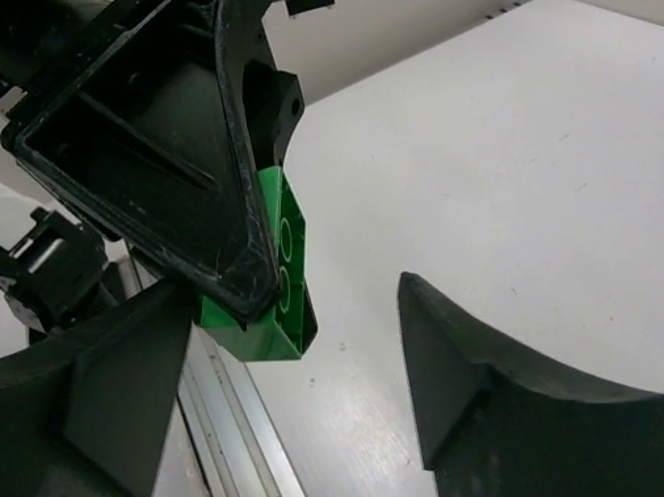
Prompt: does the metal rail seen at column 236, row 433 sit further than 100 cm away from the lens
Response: no

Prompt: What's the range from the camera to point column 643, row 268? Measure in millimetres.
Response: Estimated at 451 mm.

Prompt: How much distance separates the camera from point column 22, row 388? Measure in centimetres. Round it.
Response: Depth: 7 cm.

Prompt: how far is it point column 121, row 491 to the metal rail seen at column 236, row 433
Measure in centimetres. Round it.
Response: Around 35 cm.

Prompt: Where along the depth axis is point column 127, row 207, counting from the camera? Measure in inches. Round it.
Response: Estimated at 5 in.

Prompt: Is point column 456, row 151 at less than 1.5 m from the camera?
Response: yes

